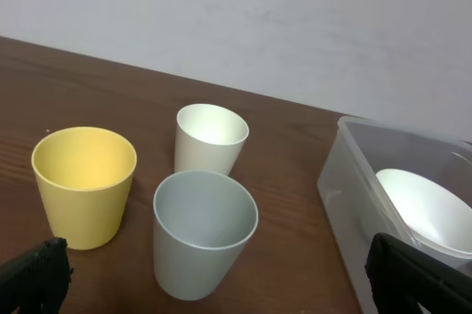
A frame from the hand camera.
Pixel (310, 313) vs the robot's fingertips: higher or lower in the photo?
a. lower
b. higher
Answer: a. lower
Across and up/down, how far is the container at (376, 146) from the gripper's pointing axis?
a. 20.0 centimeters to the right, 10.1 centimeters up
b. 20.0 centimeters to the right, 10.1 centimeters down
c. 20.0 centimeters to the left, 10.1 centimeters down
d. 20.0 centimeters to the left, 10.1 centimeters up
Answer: b. 20.0 centimeters to the right, 10.1 centimeters down
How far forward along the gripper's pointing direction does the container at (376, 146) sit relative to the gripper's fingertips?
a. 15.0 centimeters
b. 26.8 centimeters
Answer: b. 26.8 centimeters
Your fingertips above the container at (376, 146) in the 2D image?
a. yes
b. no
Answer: b. no
